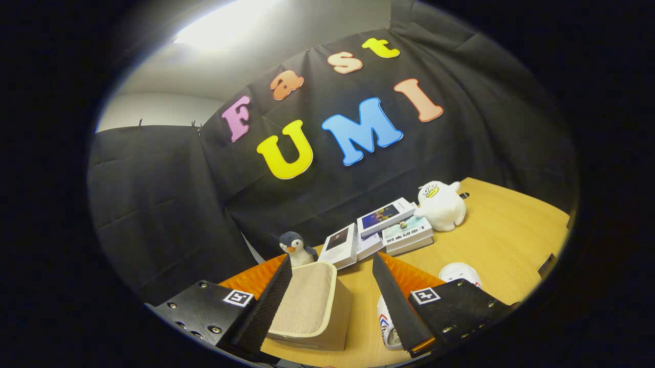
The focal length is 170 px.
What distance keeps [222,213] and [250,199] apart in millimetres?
260

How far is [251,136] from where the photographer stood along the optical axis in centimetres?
96.5

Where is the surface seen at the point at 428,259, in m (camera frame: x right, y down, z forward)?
(0.284, 0.233, 0.397)

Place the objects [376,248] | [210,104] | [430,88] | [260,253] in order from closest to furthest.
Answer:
[376,248] < [430,88] < [260,253] < [210,104]

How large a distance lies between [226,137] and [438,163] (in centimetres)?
139.0

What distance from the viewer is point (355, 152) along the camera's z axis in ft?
2.82

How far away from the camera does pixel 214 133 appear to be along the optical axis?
1.01 meters

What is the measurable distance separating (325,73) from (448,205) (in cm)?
101.1

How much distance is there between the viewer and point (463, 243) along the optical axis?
0.36 m

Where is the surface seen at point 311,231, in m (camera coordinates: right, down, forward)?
(-0.126, 0.293, 1.017)

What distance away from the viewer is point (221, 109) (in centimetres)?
97.0

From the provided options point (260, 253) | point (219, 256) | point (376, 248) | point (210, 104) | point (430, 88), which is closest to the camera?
point (376, 248)

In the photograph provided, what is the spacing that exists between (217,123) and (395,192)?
1397 millimetres

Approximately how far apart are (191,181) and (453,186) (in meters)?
1.42

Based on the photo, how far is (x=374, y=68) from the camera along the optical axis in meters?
0.69

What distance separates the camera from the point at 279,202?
101.4cm

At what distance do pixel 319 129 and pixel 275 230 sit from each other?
78.9 centimetres

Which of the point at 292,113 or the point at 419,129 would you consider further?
the point at 292,113

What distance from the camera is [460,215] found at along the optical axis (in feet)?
1.42

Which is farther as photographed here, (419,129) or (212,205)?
(212,205)

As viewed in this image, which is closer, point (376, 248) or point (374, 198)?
point (376, 248)

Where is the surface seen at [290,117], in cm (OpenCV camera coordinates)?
(-24.8, -49.9, 88.9)

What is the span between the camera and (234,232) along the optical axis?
101.5 centimetres
